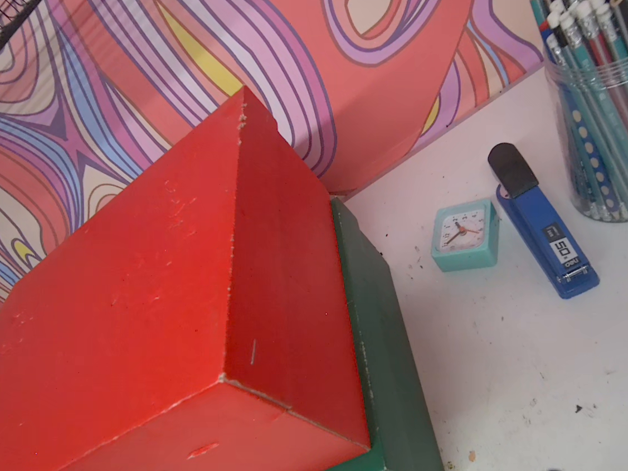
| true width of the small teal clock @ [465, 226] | 7 centimetres |
